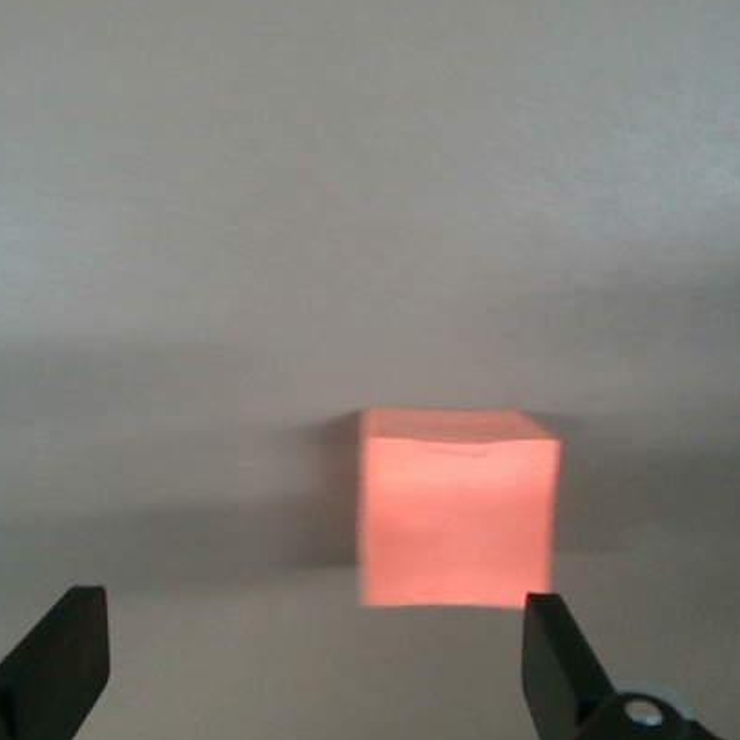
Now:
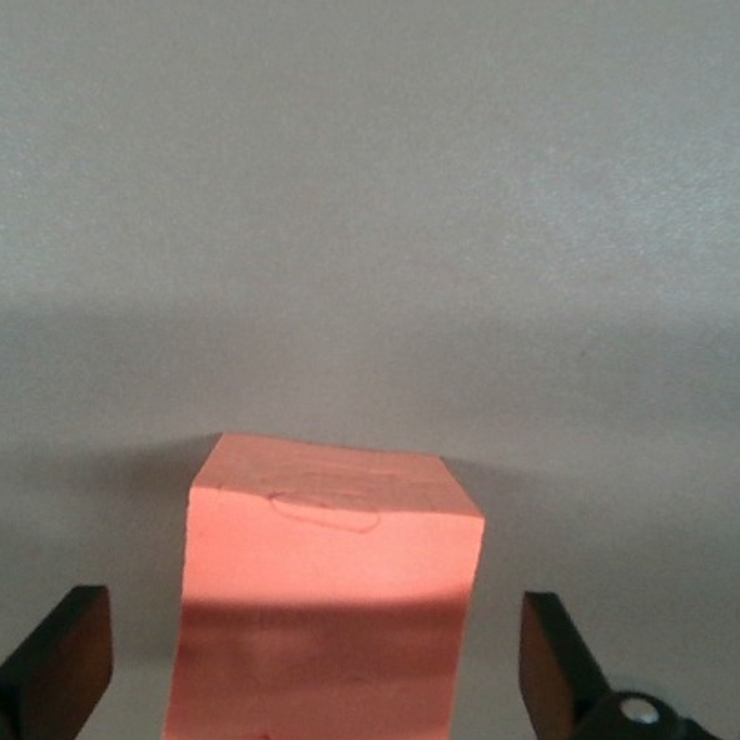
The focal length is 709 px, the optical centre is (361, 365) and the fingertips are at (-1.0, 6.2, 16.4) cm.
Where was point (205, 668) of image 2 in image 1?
[387, 554]
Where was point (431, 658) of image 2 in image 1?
[530, 547]
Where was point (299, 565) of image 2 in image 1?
[441, 481]
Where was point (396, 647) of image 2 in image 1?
[507, 539]
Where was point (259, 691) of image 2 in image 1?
[423, 567]
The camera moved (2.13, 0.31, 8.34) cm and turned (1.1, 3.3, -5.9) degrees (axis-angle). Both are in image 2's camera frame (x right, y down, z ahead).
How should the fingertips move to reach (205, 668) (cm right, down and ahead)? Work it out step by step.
Match in image 1: (387, 554)
Lens distortion: small
Corrected for the turn = (387, 554) rotated by (-1.1, -3.3, 5.9) degrees = (326, 568)
Parallax in x = 326 - 205 = 121 px
Pixels from centre = 326 - 361 = -35 px
Depth = (focal length · move right - pixels from centre · move ahead) / parallax = (709 · 2.13 - (-35) · 8.34) / 121 = (1510.17 - (-291.9)) / 121 = 1802.07 / 121 = 14.9 cm
Right of the camera = (x - centre x) · depth / focal length = (205 - 361) · 14.9 / 709 = -3.3 cm
Down from the camera = (y - centre y) · depth / focal length = (668 - 365) · 14.9 / 709 = 6.4 cm
Offset = (right, down, depth) - fingertips = (-3.3, 6.4, 14.9) - (-1.0, 6.2, 16.4) = (-2.3, 0.2, -1.5) cm
If I closed now, would that point be between the fingertips? maybe
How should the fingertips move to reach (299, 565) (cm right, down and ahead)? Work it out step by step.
Match in image 1: (441, 481)
Lens distortion: small
Corrected for the turn = (441, 481) rotated by (-1.1, -3.3, 5.9) degrees = (387, 500)
Parallax in x = 387 - 299 = 88 px
Pixels from centre = 387 - 361 = 26 px
Depth = (focal length · move right - pixels from centre · move ahead) / parallax = (709 · 2.13 - 26 · 8.34) / 88 = (1510.17 - 216.84) / 88 = 1293.33 / 88 = 14.7 cm
Right of the camera = (x - centre x) · depth / focal length = (299 - 361) · 14.7 / 709 = -1.3 cm
Down from the camera = (y - centre y) · depth / focal length = (565 - 365) · 14.7 / 709 = 4.1 cm
Offset = (right, down, depth) - fingertips = (-1.3, 4.1, 14.7) - (-1.0, 6.2, 16.4) = (-0.3, -2.1, -1.7) cm
If I closed now, would that point be between the fingertips? no
